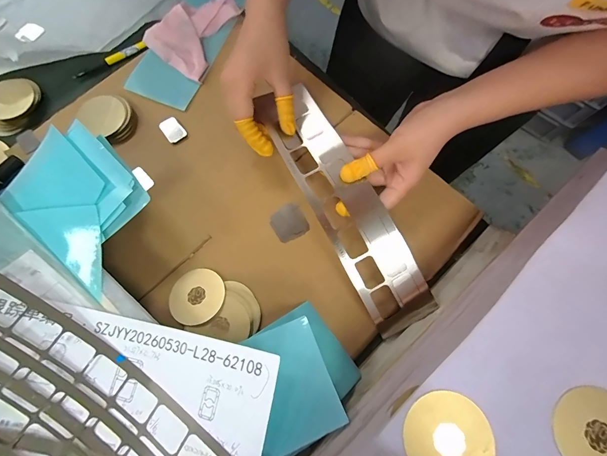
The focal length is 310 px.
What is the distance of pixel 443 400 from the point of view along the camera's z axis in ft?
0.730

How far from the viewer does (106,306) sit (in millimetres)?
274

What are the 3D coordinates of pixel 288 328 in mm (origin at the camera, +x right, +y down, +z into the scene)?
(-15, 92, 284)

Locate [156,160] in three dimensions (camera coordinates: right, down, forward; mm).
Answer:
(-185, -85, 381)

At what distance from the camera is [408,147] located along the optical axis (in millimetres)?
308

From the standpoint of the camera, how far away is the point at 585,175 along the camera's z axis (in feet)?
1.051

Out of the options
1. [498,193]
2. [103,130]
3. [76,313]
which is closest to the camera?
[76,313]

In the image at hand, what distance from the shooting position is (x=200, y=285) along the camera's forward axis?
0.334m

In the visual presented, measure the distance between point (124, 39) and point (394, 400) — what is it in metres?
0.560

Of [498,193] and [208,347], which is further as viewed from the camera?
[498,193]

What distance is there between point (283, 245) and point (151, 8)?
1.346ft

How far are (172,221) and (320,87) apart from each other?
25.9 centimetres

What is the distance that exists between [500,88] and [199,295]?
36.5 cm

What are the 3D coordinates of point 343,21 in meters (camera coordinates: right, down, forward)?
(0.070, -0.369, 0.553)

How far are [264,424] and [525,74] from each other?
384mm

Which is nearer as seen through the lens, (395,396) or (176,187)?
(395,396)

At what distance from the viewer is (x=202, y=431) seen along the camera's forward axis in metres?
0.232

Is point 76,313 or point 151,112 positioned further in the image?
point 151,112

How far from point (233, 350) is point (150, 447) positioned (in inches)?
3.72

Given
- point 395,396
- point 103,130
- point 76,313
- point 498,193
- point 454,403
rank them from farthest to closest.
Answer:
point 498,193, point 103,130, point 76,313, point 395,396, point 454,403

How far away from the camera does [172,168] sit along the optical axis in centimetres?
38.1

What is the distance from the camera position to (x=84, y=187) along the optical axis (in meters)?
0.281

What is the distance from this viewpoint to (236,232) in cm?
36.2
